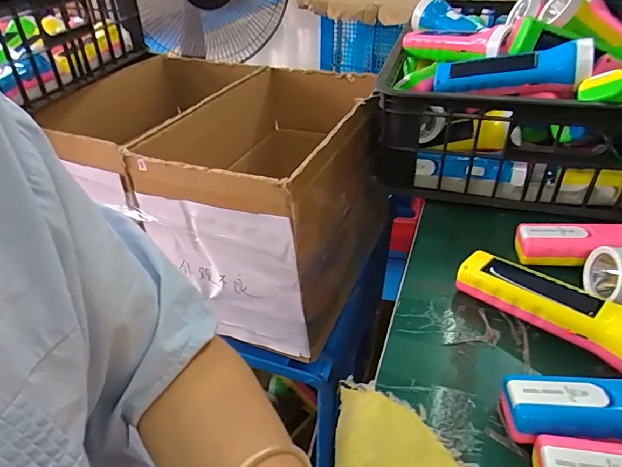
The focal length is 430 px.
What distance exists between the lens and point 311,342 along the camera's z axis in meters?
0.529

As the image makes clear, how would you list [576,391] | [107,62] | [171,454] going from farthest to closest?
[107,62] > [576,391] > [171,454]

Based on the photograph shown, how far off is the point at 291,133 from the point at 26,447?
668mm

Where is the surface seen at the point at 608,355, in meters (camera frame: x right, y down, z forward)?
(0.222, 0.091, 0.320)

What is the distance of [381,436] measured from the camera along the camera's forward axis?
0.296 meters

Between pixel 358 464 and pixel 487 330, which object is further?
pixel 487 330

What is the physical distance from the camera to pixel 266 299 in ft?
1.645

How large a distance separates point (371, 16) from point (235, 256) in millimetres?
1117

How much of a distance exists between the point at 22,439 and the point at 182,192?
32.1cm

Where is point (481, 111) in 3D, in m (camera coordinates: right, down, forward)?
(0.181, -0.129, 0.456)

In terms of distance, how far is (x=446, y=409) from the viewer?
1.040 ft

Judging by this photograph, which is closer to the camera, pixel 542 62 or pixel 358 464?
pixel 358 464

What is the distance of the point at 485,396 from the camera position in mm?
322

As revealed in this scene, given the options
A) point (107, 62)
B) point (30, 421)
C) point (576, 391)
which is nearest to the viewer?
point (30, 421)

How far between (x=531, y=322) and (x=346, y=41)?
4.448 feet

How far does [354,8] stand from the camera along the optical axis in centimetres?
128.5

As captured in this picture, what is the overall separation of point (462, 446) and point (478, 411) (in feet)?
0.107

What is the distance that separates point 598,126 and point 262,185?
341 millimetres

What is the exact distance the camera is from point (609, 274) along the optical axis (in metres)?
0.378

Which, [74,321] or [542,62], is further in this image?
[542,62]

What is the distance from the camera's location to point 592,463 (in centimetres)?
25.0

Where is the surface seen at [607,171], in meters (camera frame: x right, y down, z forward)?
(0.320, -0.067, 0.464)

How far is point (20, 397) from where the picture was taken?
172 millimetres
